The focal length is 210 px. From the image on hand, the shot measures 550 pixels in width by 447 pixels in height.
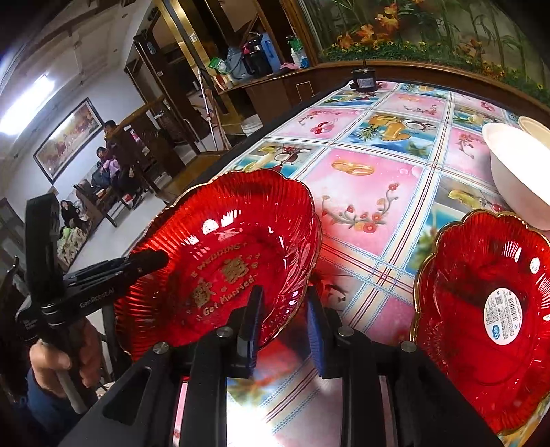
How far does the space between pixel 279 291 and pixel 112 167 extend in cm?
352.7

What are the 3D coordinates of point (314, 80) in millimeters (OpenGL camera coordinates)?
(225, 1058, -1137)

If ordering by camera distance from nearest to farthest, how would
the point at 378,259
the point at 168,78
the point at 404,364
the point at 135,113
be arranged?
the point at 404,364, the point at 378,259, the point at 135,113, the point at 168,78

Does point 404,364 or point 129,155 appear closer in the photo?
point 404,364

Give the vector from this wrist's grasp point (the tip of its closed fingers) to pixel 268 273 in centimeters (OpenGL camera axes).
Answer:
(-1.1, 0.6, -4.6)

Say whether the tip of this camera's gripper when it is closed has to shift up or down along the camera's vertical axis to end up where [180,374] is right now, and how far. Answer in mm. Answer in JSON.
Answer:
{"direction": "down", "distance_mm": 17}

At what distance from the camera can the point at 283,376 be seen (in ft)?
0.39

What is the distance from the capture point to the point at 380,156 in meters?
0.23

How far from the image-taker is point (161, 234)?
21.3 cm

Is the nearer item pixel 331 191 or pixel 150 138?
pixel 331 191

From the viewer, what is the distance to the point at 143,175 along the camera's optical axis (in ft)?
3.40

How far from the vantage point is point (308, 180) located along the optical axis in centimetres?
24.1

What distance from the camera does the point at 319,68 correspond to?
3.413 ft

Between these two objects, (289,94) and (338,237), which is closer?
(338,237)

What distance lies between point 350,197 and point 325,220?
0.04 metres

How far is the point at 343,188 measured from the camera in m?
0.21

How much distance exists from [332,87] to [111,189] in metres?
3.43

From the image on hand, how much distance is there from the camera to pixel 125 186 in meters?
2.42

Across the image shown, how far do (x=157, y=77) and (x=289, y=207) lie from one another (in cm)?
391.9

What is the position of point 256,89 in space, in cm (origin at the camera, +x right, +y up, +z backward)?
(-19.0, 114.6, -134.7)

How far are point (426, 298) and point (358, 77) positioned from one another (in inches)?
19.93

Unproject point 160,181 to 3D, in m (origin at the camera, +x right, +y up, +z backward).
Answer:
(-1.773, 0.824, -2.691)

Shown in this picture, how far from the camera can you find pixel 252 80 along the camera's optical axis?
4.350 ft

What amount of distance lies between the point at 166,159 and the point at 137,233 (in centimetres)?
147.6

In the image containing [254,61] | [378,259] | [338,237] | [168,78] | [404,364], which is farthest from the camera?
[168,78]

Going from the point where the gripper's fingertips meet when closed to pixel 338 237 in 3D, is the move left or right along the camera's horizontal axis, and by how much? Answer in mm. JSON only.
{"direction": "right", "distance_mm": 49}

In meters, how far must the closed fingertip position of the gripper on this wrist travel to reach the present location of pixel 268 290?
0.04
